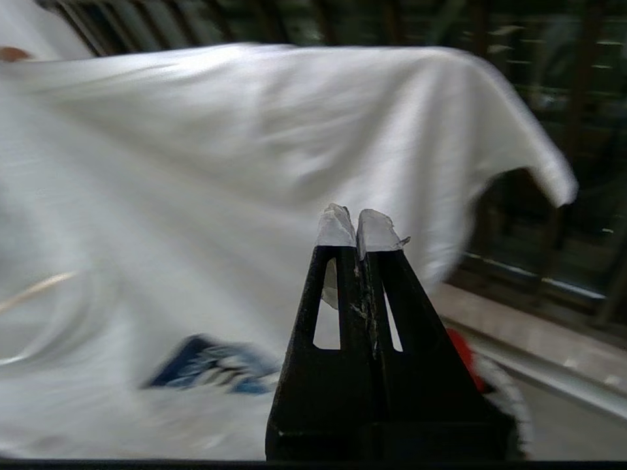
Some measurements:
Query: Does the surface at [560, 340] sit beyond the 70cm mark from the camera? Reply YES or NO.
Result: YES
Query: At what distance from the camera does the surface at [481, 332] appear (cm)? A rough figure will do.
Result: about 99cm
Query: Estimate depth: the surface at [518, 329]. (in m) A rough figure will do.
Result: about 0.97m
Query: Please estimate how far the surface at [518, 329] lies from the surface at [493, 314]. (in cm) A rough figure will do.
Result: about 6cm
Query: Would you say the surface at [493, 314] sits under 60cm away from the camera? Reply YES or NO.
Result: NO
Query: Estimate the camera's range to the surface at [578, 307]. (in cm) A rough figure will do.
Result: about 90cm
